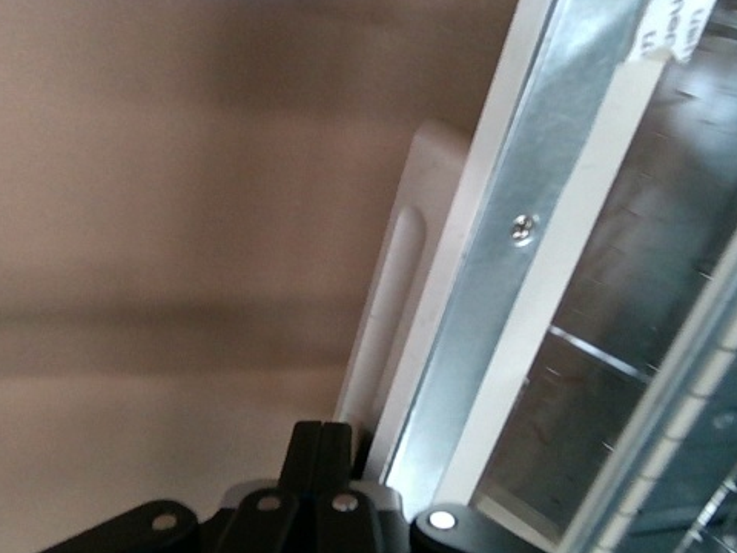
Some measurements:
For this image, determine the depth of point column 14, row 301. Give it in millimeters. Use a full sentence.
Point column 14, row 301 lies at roughly 178 mm from the camera.

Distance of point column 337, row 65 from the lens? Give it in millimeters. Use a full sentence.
Point column 337, row 65 appears at a camera distance of 171 mm.

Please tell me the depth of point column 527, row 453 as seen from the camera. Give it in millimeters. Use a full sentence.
The range from the camera to point column 527, row 453 is 272 mm.

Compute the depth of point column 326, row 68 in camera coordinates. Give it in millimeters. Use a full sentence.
The estimated depth of point column 326, row 68 from the camera is 171 mm.

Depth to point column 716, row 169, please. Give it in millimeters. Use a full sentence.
The camera sees point column 716, row 169 at a depth of 205 mm.

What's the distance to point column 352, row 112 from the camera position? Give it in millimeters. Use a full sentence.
From where the picture was taken, point column 352, row 112 is about 180 mm away.

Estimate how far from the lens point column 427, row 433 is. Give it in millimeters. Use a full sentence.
Point column 427, row 433 has a depth from the camera of 129 mm.

